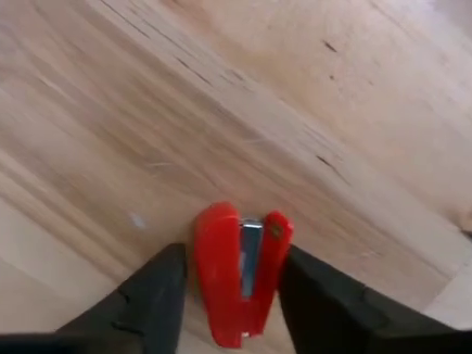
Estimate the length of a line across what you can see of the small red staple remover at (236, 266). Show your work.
Real span ≈ 4.0 cm
Opposite edges: (222, 346), (245, 219)
Span in pixels = √((245 - 222)² + (346 - 219)²) = 129 px
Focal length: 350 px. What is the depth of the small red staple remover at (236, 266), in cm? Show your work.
Distance from the camera = focal length · real span / span in pixels = 350 · 4.0 / 129 = 10.9 cm
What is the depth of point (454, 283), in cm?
12.5
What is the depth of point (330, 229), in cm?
11.8
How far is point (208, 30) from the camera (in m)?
0.103
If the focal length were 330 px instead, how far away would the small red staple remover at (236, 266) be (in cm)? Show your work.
Distance from the camera = focal length · real span / span in pixels = 330 · 4.0 / 129 = 10.2 cm
